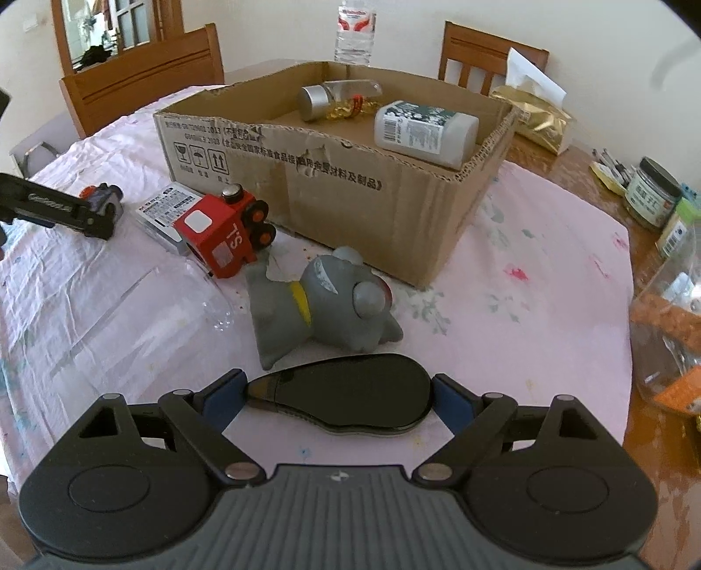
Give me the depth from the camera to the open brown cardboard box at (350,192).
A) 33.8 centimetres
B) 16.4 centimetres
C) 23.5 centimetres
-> B)
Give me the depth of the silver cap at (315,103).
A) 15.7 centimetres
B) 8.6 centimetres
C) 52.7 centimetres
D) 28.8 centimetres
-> D)
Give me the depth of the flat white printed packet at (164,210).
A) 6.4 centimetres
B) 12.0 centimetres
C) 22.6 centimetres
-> C)
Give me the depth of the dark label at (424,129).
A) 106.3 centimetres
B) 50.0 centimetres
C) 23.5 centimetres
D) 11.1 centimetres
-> C)
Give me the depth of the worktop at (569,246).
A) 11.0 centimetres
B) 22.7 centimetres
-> B)
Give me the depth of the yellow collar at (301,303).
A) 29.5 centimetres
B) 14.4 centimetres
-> B)
